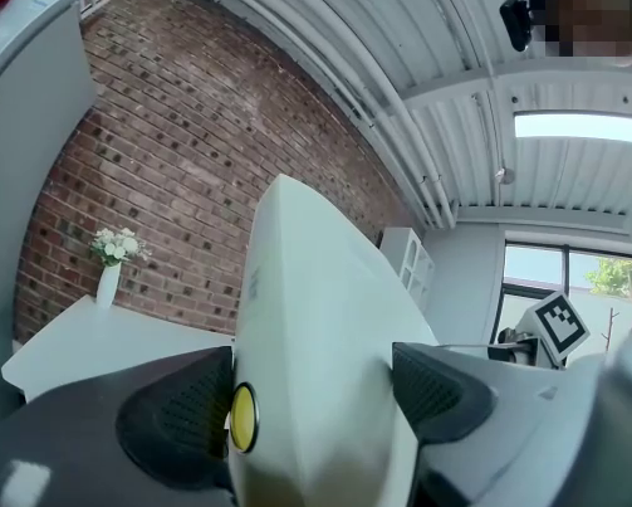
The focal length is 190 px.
Q: The board seen at (316, 403): less than 0.1 m from camera? Return a boolean.
A: true
Q: The point at (342, 113): less than 2 m from camera? Return a boolean.
A: true
Q: The point at (264, 341): less than 0.05 m from camera? Return a boolean.
A: false
Q: The point at (275, 172): less than 0.7 m from camera? Return a boolean.
A: false
Q: The point at (470, 276): less than 5 m from camera? Return a boolean.
A: true
Q: The point at (373, 132): less than 0.8 m from camera? Return a boolean.
A: false
Q: what is distance of the point at (245, 232) to the camera
A: around 0.97 m
